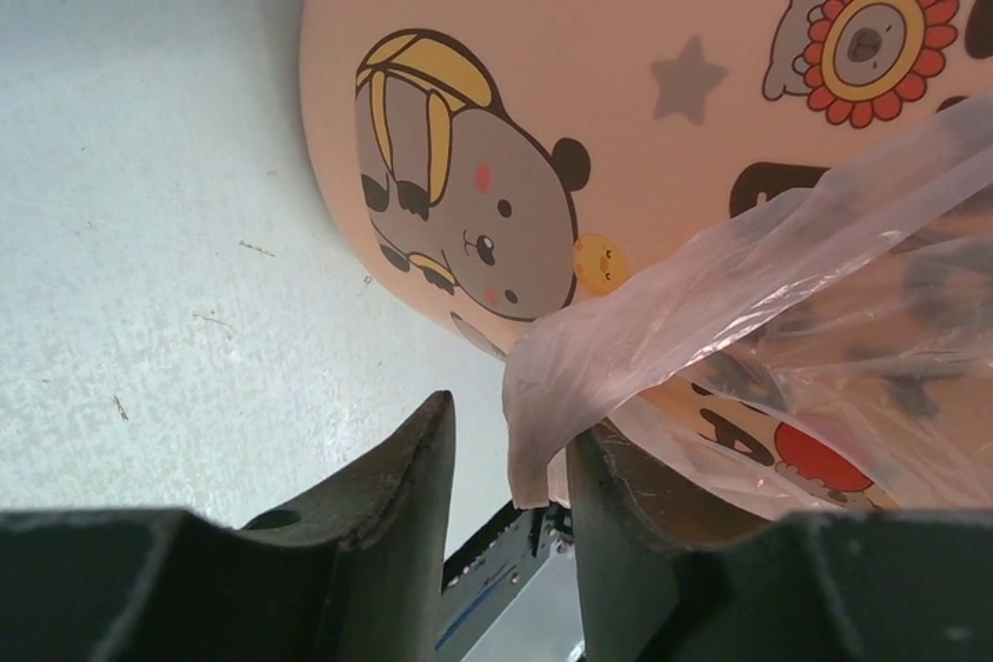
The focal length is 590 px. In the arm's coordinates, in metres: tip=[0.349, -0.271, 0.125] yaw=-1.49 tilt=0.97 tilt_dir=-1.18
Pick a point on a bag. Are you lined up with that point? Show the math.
Bag: at (875, 313)
Where the gripper would land, going straight down: (240, 272)
Gap right in the image ~ 0.014 m
Gap up in the image ~ 0.046 m (measured parallel to the ground, though from here the point appears below the landing spot)
Image right, in the arm's axes = (cos(yaw), sin(yaw)) = (cos(-1.49), sin(-1.49)) = (0.081, -0.997)
Image up, in the arm's axes = (-sin(yaw), cos(yaw)) = (0.997, 0.081)
Move = gap right * image right + gap up * image up = 0.014 * (0.081, -0.997) + 0.046 * (0.997, 0.081) = (0.047, -0.010) m
New position = tip + move = (0.349, -0.271) + (0.047, -0.010) = (0.396, -0.281) m
Distance to move = sqrt(0.047**2 + (-0.010)**2) = 0.048 m
Lined up (within 0.02 m)? 0.048 >= 0.02, so no
